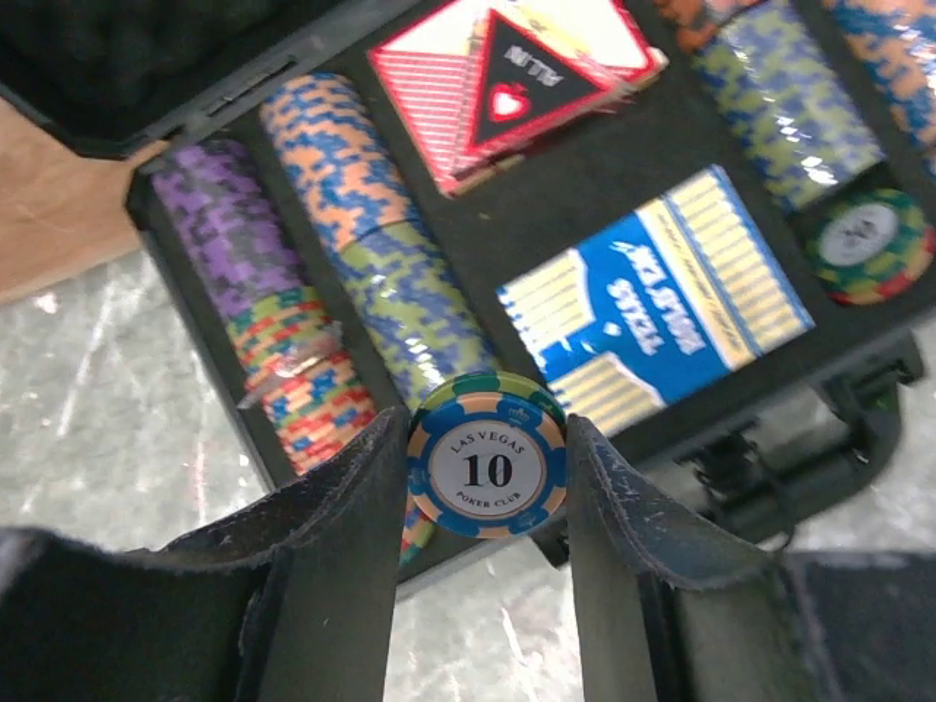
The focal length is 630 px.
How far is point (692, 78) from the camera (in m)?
0.231
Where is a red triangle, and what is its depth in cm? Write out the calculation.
Pixel: (534, 91)
Edge pixels: (475, 83), (602, 103)
Span in pixels = √((602 - 475)² + (103 - 83)²) = 129 px
Physical span ≈ 4.7 cm
Distance = focal length × physical span / span in pixels = 630 × 4.7 / 129 = 23.0 cm
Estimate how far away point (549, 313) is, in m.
0.228
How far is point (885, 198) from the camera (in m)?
0.226
